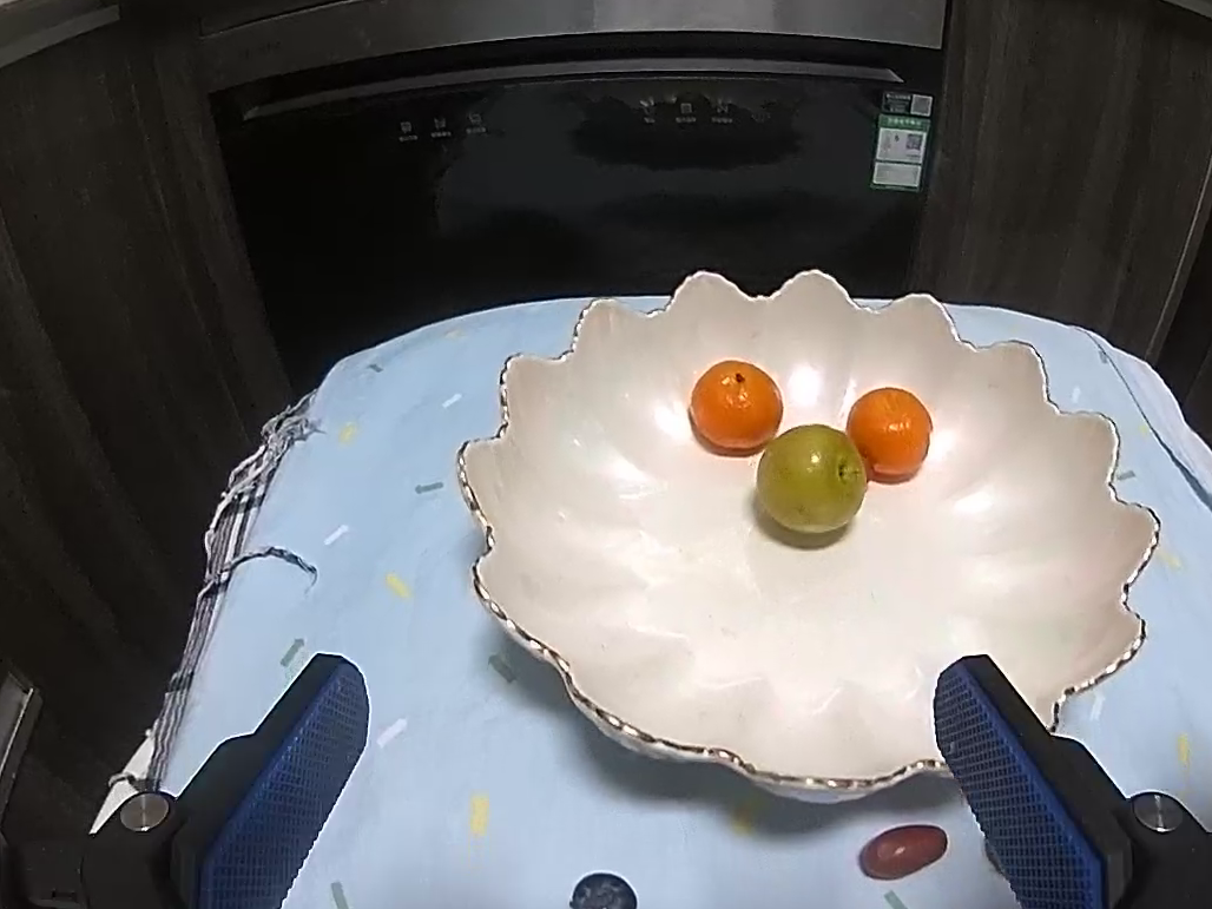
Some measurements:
The width across the green round fruit near (810, 479) works out to 1.9 in.
The blueberry near (603, 902) and the pale blue cloth near (379, 552) are 7.6 in apart.
Between the scalloped white bowl and the dark built-in oven, the lens is nearest to the scalloped white bowl.
The camera sees the red oblong fruit near (904, 850) at a depth of 8.2 in.
